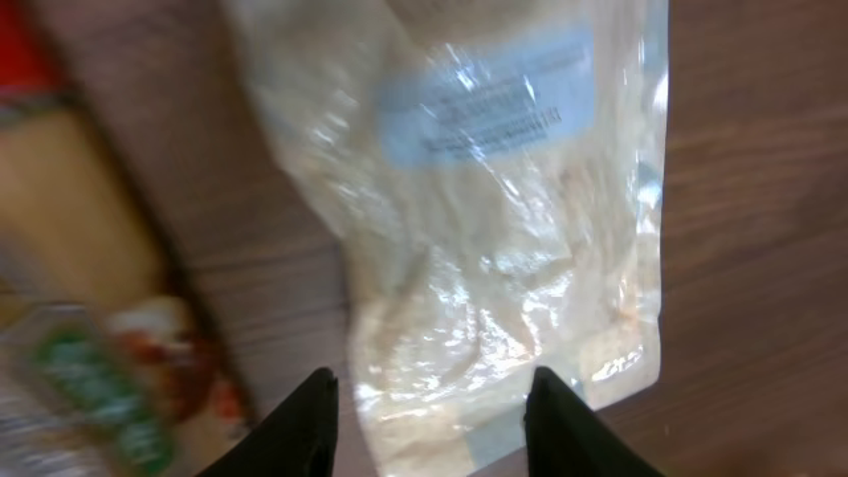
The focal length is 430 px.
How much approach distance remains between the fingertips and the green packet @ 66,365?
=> 2.6 centimeters
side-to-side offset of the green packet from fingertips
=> 10.5 centimeters to the left
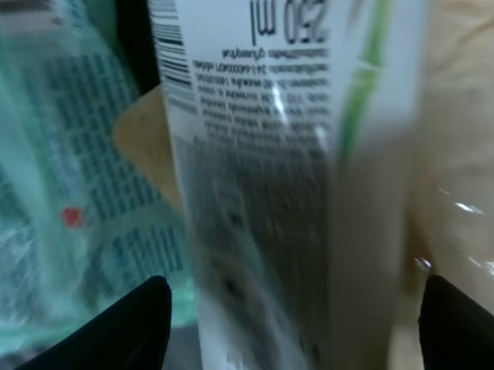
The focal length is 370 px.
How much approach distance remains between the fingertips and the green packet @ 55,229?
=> 0.7 centimeters
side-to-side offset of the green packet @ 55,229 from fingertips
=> 6.0 centimeters to the left
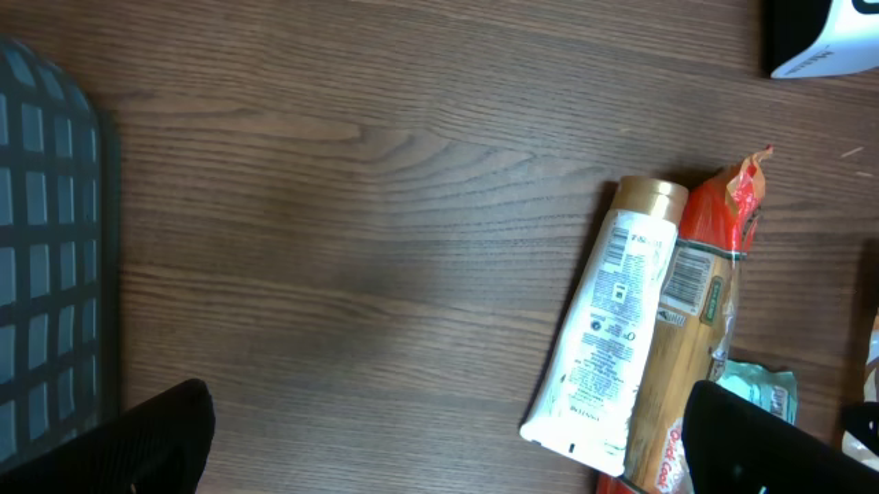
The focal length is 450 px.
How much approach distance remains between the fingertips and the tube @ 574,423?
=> 16.8 centimeters
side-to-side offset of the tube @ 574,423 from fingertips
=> 9.9 centimeters to the right
